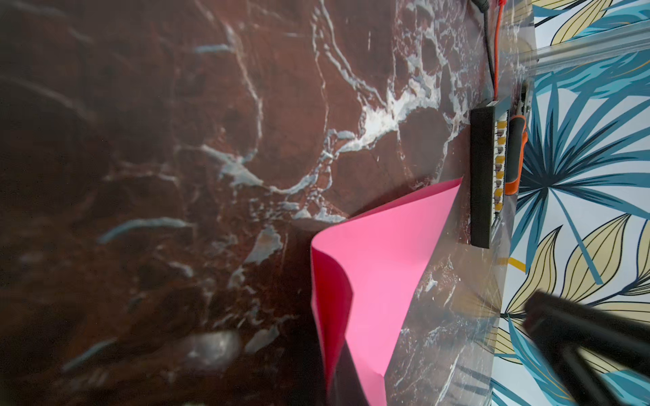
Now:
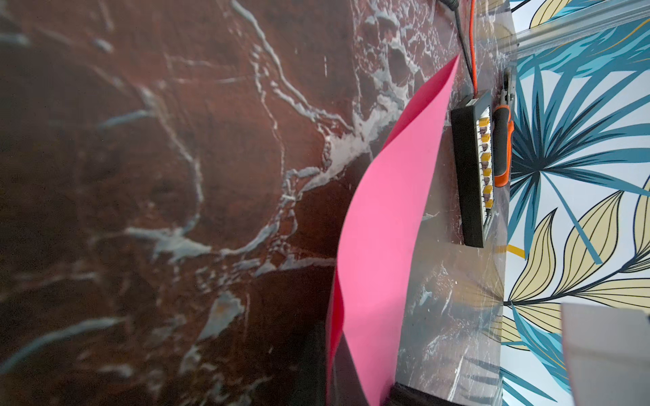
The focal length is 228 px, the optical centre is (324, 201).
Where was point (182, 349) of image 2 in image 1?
[232, 266]
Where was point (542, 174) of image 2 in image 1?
[551, 190]
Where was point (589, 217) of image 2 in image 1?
[594, 237]
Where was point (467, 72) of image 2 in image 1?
[488, 75]
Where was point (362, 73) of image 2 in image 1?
[398, 54]
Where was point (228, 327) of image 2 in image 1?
[268, 258]
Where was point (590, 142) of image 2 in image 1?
[601, 163]
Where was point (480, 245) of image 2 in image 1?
[486, 245]
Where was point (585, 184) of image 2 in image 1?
[592, 204]
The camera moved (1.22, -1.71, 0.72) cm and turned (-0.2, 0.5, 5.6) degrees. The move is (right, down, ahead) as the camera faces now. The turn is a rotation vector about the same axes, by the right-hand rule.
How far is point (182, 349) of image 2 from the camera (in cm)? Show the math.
Match in image 1: (232, 266)
Lens distortion: small, but non-square pixels can throw off triangulation
Estimated depth ~ 6.3 cm
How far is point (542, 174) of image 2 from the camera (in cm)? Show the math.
Match in image 1: (551, 190)
Lens distortion: small
Without the rotation = (551, 190) rotated by (0.2, -0.5, -5.6) degrees = (545, 167)
Disparity in y = 167 - 174 = -7 px, too small to triangulate
Estimated depth ~ 50.6 cm
